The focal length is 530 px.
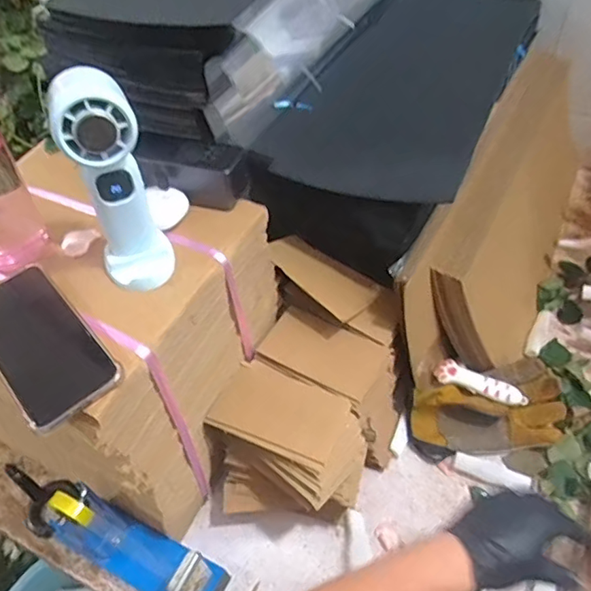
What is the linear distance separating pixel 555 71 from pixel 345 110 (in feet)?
1.265

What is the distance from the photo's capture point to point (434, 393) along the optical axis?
0.694 metres

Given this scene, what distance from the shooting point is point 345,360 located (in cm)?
64.5

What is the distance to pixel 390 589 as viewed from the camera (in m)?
0.388

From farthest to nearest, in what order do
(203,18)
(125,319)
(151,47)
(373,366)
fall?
(203,18)
(373,366)
(151,47)
(125,319)

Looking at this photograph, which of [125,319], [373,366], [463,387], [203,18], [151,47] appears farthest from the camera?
[203,18]

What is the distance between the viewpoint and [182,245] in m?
0.528

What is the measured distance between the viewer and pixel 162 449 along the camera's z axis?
52.0cm

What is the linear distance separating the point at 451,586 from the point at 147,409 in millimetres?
292

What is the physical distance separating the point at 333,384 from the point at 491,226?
1.076ft

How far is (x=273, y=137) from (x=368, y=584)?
655 mm

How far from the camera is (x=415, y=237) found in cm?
60.8

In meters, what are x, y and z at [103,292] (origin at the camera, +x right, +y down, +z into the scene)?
(-0.179, -0.003, 0.493)

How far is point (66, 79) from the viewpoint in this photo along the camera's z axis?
1.307 ft

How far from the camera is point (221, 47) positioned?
1.606ft

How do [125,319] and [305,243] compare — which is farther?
[305,243]

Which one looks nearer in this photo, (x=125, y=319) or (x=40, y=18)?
(x=125, y=319)

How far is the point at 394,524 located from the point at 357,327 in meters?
0.244

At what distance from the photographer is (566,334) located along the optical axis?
791mm

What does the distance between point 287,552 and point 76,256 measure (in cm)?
41.1

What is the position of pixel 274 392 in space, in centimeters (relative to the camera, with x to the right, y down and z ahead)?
(-2.4, 11.0, 59.7)

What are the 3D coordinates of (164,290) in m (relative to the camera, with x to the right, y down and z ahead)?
(-0.123, -0.004, 0.497)
